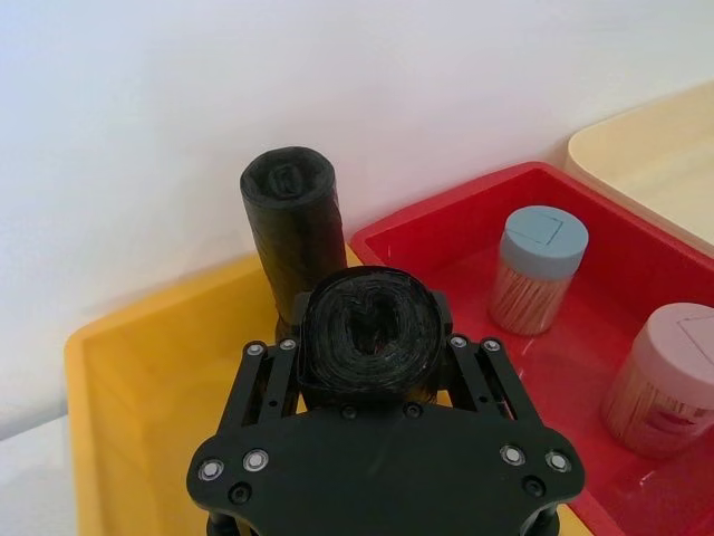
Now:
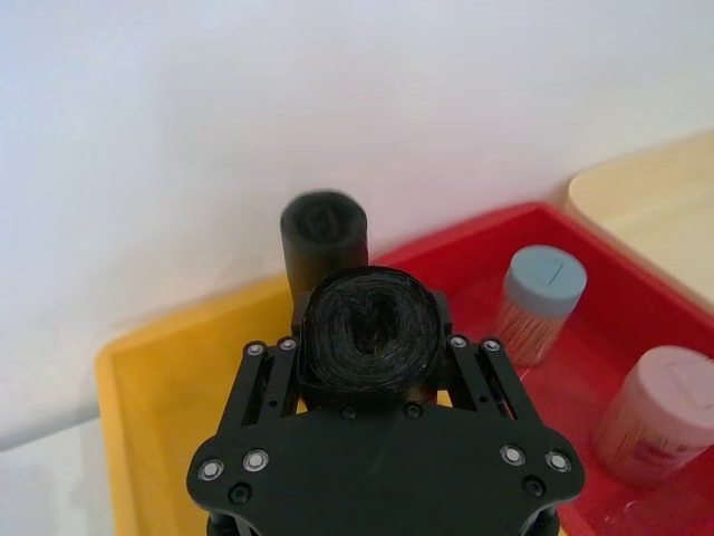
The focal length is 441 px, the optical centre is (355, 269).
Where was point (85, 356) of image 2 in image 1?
[57, 345]
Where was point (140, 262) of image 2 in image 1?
[103, 241]
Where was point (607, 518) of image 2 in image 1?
[622, 494]
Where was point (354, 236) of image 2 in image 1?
[319, 190]
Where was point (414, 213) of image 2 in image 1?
[401, 178]
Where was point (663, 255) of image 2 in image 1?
[673, 214]
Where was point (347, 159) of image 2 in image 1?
[321, 118]
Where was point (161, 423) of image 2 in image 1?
[141, 412]
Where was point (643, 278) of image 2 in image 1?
[651, 233]
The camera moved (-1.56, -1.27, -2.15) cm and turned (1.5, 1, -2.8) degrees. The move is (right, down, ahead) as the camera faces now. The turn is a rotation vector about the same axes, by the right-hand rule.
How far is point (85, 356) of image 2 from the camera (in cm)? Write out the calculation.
Same point in image 1: (57, 345)
Lens distortion: small
Without the rotation = (57, 345) rotated by (-1.5, -1, 2.8) degrees = (41, 343)
Parallax in x = 41 - 85 = -44 px
Pixels from centre = 41 - 355 = -314 px
Depth = (focal length * move right - pixels from centre * move ahead) / parallax = (441 * (-1.56) - (-314) * (-2.15)) / (-44) = (-687.96 - 675.1) / (-44) = -1363.06 / (-44) = 31.0 cm
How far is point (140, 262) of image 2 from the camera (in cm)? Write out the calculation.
Same point in image 1: (103, 241)
Lens distortion: small
Without the rotation = (103, 241) rotated by (-1.5, -1, 2.8) degrees = (95, 240)
Parallax in x = 95 - 140 = -45 px
Pixels from centre = 95 - 355 = -260 px
Depth = (focal length * move right - pixels from centre * move ahead) / parallax = (441 * (-1.56) - (-260) * (-2.15)) / (-45) = (-687.96 - 559) / (-45) = -1246.96 / (-45) = 27.7 cm
